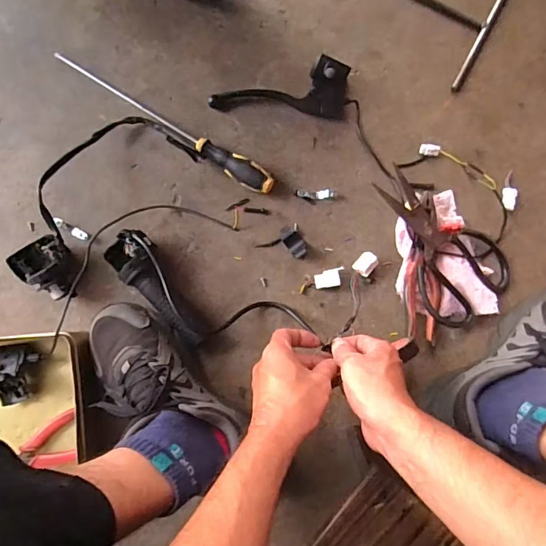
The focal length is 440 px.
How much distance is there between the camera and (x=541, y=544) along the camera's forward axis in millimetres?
262

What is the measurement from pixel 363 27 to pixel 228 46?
0.19 metres

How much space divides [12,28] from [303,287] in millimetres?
542

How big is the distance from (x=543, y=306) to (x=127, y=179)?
56.5cm

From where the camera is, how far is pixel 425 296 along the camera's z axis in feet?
1.83

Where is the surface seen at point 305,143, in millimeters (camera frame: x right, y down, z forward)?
(45, -176, 595)

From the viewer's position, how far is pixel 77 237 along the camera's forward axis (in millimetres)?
579

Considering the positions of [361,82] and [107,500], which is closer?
[107,500]

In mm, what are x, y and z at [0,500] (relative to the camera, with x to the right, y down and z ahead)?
(-185, 154, 296)

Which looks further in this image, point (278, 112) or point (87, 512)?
point (278, 112)

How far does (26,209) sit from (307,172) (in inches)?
15.05

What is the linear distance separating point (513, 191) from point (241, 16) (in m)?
0.44

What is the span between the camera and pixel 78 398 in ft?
1.67

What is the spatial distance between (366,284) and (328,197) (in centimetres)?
12.6

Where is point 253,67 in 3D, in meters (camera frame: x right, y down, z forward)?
(-0.027, -0.284, 0.607)

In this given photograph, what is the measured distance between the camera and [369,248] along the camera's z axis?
23.09 inches

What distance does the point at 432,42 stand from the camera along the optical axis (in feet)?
2.01

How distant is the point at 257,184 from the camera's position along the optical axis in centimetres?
56.6

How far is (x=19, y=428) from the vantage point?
567mm

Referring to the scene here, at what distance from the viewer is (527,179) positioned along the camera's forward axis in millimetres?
604
